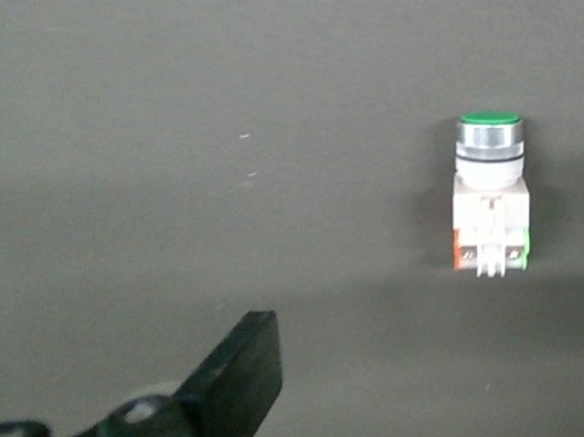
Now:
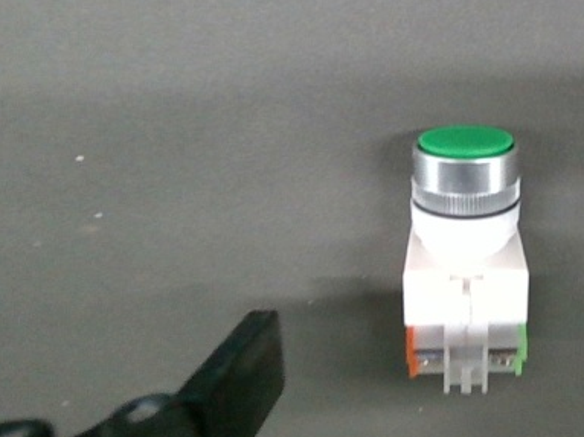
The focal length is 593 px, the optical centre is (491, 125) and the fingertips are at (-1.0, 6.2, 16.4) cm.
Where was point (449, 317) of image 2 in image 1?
[480, 224]
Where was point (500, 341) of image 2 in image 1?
[513, 241]
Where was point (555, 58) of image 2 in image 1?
[545, 69]
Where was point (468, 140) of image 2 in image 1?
[492, 116]
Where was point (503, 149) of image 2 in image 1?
[513, 121]
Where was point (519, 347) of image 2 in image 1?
[524, 245]
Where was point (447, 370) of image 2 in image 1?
[479, 263]
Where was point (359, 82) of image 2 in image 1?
[421, 85]
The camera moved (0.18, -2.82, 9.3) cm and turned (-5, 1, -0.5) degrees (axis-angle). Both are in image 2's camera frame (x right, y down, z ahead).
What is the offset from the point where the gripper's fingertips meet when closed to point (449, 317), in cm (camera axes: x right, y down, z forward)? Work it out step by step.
Match in image 1: (480, 224)
Lens distortion: small
Corrected for the turn = (480, 224) rotated by (5, -1, 0.5) degrees = (469, 171)
Disparity in y = 171 - 317 = -146 px
Pixels from centre = 171 - 125 = 46 px
Depth = (focal length * move down - pixels from centre * move ahead) / disparity = (593 * (-2.82) - 46 * 9.3) / (-146) = (-1672.26 - 427.8) / (-146) = -2100.06 / (-146) = 14.4 cm
Right of the camera = (x - centre x) * depth / focal length = (449 - 491) * 14.4 / 593 = -1.0 cm
Down from the camera = (y - centre y) * depth / focal length = (317 - 125) * 14.4 / 593 = 4.7 cm
Offset = (right, down, depth) - fingertips = (-1.0, 4.7, 14.4) - (-1.0, 6.2, 16.4) = (0.0, -1.5, -2.0) cm
If I closed now, would that point be between the fingertips? maybe
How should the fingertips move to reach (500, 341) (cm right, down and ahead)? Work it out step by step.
Match in image 1: (513, 241)
Lens distortion: small
Corrected for the turn = (513, 241) rotated by (5, -1, 0.5) degrees = (502, 188)
Disparity in y = 188 - 341 = -153 px
Pixels from centre = 188 - 125 = 63 px
Depth = (focal length * move down - pixels from centre * move ahead) / disparity = (593 * (-2.82) - 63 * 9.3) / (-153) = (-1672.26 - 585.9) / (-153) = -2258.16 / (-153) = 14.8 cm
Right of the camera = (x - centre x) * depth / focal length = (500 - 491) * 14.8 / 593 = 0.2 cm
Down from the camera = (y - centre y) * depth / focal length = (341 - 125) * 14.8 / 593 = 5.4 cm
Offset = (right, down, depth) - fingertips = (0.2, 5.4, 14.8) - (-1.0, 6.2, 16.4) = (1.2, -0.8, -1.6) cm
If I closed now, would that point be between the fingertips? yes
